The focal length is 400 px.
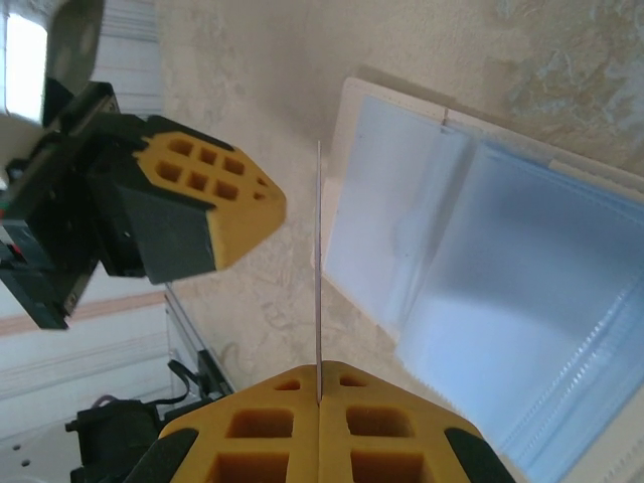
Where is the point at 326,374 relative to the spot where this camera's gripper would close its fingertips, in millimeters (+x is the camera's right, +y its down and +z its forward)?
(1, -5, -10)

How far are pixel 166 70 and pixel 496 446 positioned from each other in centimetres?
51.1

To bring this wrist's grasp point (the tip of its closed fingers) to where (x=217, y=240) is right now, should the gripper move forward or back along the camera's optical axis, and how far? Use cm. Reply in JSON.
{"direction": "forward", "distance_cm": 6.8}

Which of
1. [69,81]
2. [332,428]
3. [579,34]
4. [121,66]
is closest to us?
[332,428]

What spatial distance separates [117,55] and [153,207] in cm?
49.8

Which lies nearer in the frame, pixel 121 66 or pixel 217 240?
pixel 217 240

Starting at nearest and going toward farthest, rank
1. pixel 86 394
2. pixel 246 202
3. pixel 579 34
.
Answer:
pixel 579 34
pixel 246 202
pixel 86 394

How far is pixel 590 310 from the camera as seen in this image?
116 mm

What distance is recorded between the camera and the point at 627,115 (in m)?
0.10

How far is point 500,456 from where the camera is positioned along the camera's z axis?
145 millimetres

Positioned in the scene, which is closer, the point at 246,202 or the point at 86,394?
the point at 246,202

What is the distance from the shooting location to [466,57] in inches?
5.49

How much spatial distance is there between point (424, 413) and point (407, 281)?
0.11 metres

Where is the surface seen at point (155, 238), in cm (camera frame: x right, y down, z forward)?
(-6.7, 0.0, 16.1)

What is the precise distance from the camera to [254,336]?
1.161 feet

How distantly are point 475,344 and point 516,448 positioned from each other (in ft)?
0.12

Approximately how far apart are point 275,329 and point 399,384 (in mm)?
140

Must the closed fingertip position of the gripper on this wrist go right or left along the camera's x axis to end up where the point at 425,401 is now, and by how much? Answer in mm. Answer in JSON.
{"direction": "right", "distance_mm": 19}

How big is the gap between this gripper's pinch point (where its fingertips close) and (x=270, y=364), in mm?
251

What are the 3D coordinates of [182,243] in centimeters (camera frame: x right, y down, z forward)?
(-5.6, 0.2, 16.3)

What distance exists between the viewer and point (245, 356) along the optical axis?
0.38 m

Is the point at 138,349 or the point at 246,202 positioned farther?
the point at 138,349

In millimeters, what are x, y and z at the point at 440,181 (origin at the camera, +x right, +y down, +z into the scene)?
(48, -23, 156)

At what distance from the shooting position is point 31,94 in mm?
119

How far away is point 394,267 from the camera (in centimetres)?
18.5

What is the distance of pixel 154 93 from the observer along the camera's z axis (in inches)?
22.32
